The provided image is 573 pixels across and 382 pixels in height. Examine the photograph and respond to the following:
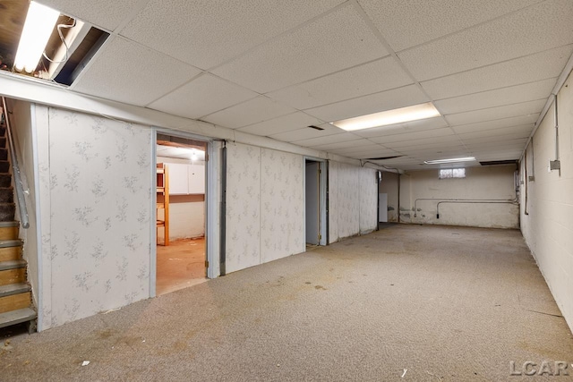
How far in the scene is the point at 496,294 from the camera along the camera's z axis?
120 inches

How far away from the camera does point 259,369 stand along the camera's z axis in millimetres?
1786

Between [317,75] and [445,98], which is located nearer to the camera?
[317,75]

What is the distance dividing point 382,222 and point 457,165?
11.2ft

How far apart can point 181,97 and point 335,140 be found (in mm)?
2812

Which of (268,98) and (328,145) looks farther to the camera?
(328,145)

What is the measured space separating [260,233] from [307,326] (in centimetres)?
217

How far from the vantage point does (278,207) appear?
15.5 ft

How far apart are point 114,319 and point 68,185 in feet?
4.32

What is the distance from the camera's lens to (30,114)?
225 centimetres

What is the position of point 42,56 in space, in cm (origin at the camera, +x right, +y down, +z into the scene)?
(-196, -108, 213)

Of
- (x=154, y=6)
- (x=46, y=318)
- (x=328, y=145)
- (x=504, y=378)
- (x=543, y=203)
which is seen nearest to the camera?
(x=154, y=6)

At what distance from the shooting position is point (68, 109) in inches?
95.3

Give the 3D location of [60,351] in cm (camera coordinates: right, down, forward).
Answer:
(-171, 121, 201)

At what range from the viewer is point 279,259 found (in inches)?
184

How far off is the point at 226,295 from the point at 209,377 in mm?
1359

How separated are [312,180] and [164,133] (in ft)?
12.0

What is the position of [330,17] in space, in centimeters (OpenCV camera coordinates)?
(23, -92, 140)

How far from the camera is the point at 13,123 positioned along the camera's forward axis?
2.99 metres

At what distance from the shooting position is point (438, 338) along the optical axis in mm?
2146

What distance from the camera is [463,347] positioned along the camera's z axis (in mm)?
2021

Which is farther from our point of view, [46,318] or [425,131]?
[425,131]

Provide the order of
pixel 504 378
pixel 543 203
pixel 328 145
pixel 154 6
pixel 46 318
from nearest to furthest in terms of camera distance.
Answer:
pixel 154 6
pixel 504 378
pixel 46 318
pixel 543 203
pixel 328 145
